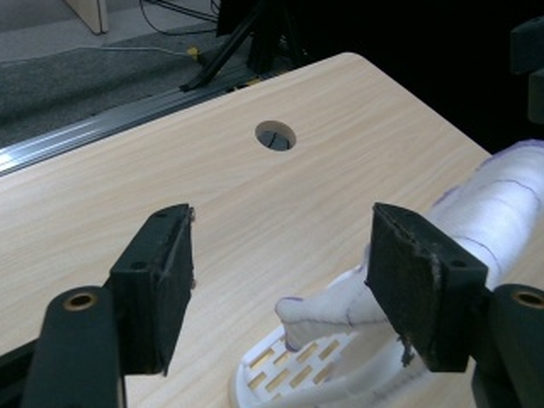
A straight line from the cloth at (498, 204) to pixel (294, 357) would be 0.188 m long.
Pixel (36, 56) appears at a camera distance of 1.283 m.
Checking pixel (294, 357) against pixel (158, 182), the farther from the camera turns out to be pixel (158, 182).
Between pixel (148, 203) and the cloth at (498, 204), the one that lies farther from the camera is pixel (148, 203).
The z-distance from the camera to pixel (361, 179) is 0.423 m.
